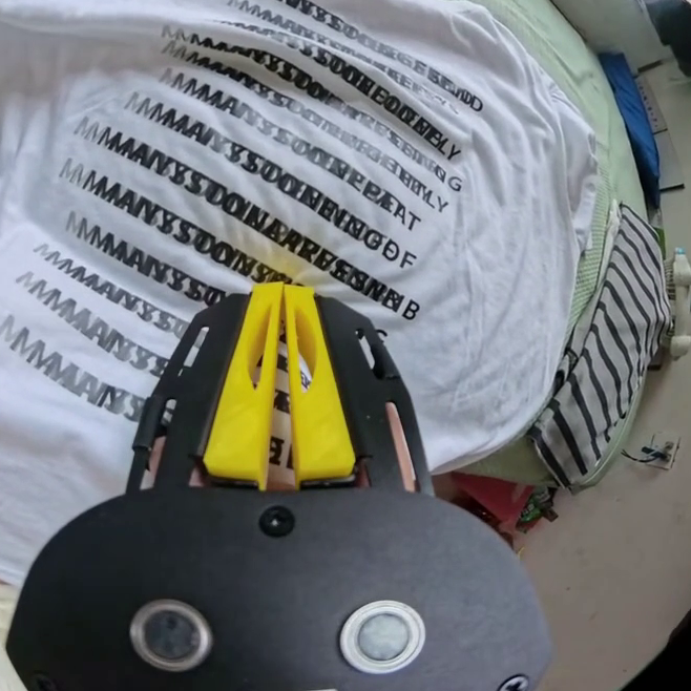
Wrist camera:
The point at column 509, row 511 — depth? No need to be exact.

82 cm

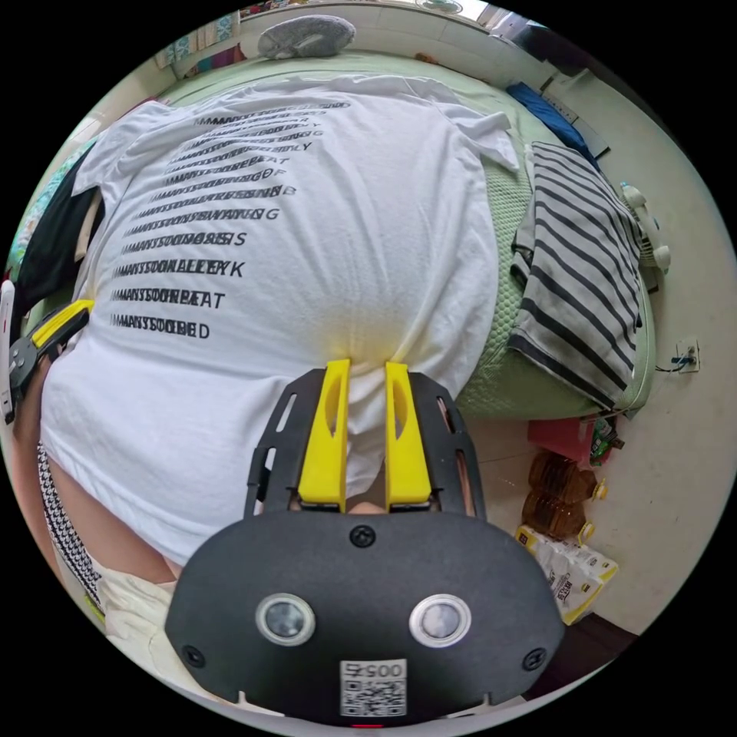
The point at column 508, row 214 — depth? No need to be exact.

16 cm

